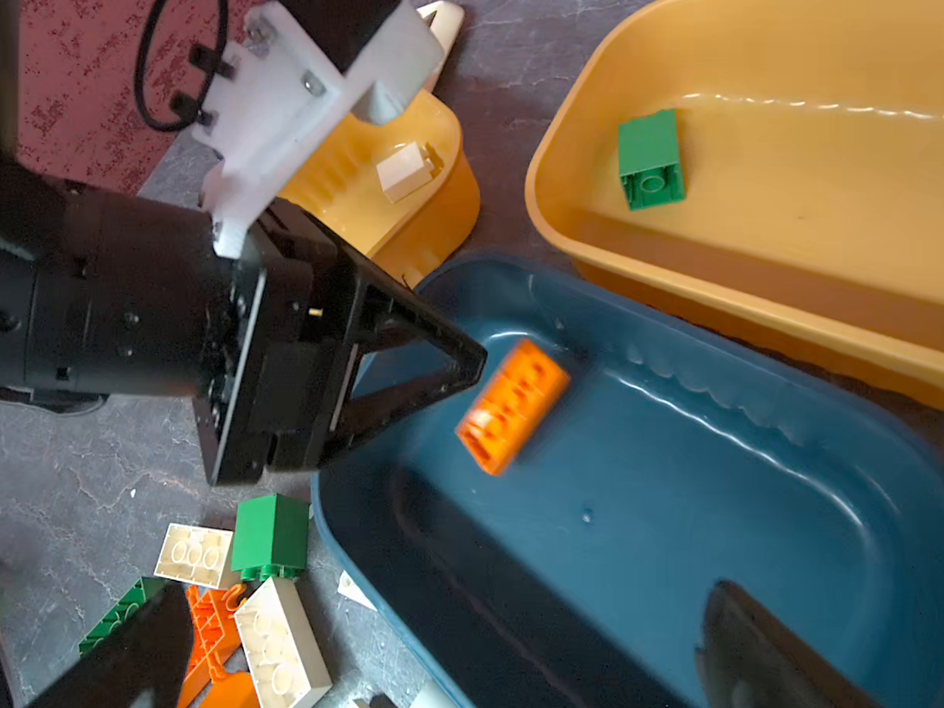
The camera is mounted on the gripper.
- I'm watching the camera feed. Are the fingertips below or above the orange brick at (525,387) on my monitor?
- Below.
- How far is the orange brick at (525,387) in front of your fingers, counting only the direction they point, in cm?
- 17.2 centimeters.
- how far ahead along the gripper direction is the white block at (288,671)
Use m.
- 0.110 meters.
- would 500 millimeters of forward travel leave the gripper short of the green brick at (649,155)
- No.
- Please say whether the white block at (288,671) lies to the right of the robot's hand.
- No.
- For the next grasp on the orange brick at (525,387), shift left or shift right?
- Right.
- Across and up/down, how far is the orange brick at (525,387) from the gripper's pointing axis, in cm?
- Right by 4.6 centimeters; down by 6.3 centimeters.
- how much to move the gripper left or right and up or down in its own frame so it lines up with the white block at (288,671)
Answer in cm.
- Left by 8.1 centimeters; down by 19.3 centimeters.
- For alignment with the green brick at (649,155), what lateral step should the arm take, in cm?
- Right by 11.7 centimeters.
